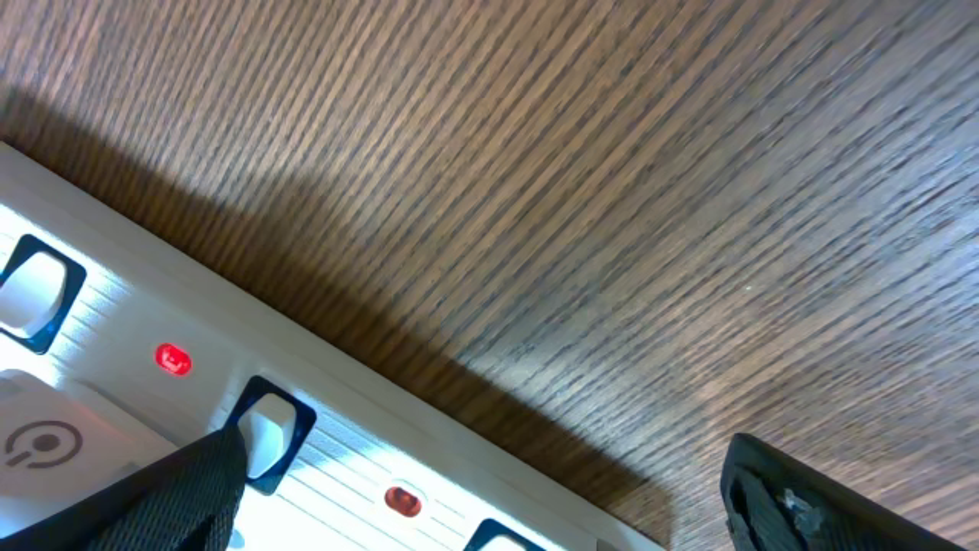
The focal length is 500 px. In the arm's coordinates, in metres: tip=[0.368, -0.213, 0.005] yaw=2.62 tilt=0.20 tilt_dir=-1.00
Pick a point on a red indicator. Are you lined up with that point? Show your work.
Red indicator: at (175, 361)
Where the gripper would land: (498, 406)
Error right in the picture ~ -0.063 m
Error up in the picture ~ 0.015 m
Picture right, in the arm's axes = (cos(yaw), sin(yaw)) = (cos(2.62), sin(2.62)) = (-0.867, 0.498)
Picture up, in the arm's axes = (-sin(yaw), cos(yaw)) = (-0.498, -0.867)
Move = error right * picture right + error up * picture up = -0.063 * (-0.867, 0.498) + 0.015 * (-0.498, -0.867) = (0.047, -0.044) m
Goal = tip + move = (0.368, -0.213) + (0.047, -0.044) = (0.415, -0.257) m
Length of the move = sqrt(0.047**2 + (-0.044)**2) = 0.064 m
Lined up (within 0.02 m)? 0.064 >= 0.02, so no
